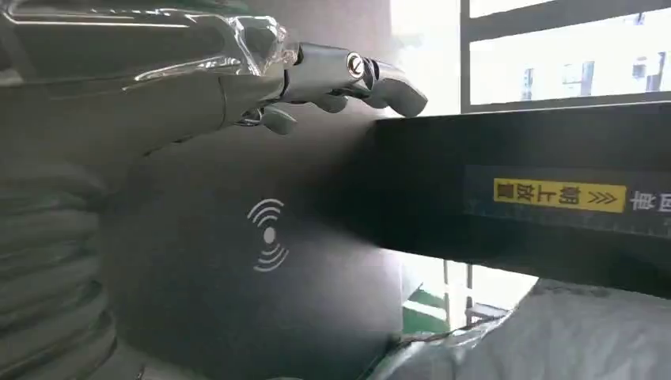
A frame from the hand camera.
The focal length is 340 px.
How much distance separates the camera from the spot at (157,358)? Roughly is fine. Answer in a sentence.
Answer: From where the picture was taken, the spot at (157,358) is about 17 centimetres away.
How much distance separates the camera from the spot at (650,273)? Roughly is fine. Answer in a sentence.
Answer: From where the picture was taken, the spot at (650,273) is about 25 centimetres away.
How much distance separates the camera from the spot at (589,270)? Roughly is fine. Answer in a sentence.
Answer: From where the picture was taken, the spot at (589,270) is about 28 centimetres away.
How much distance separates the camera from the spot at (241,134)? Roughly is fine. Answer in a sentence.
Answer: From where the picture was taken, the spot at (241,134) is about 22 centimetres away.
